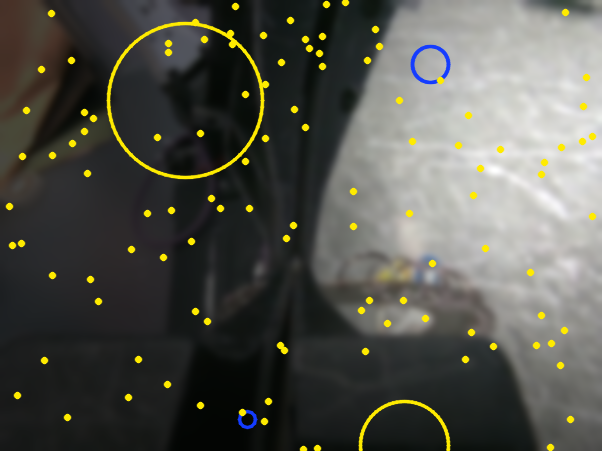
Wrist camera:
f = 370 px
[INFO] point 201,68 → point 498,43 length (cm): 44.7
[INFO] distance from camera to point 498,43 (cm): 56.2
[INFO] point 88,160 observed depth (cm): 60.7
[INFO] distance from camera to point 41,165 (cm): 62.0
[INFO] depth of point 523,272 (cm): 38.5
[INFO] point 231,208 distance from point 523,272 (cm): 35.4
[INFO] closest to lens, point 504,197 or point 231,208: point 504,197
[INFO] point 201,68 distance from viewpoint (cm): 42.4
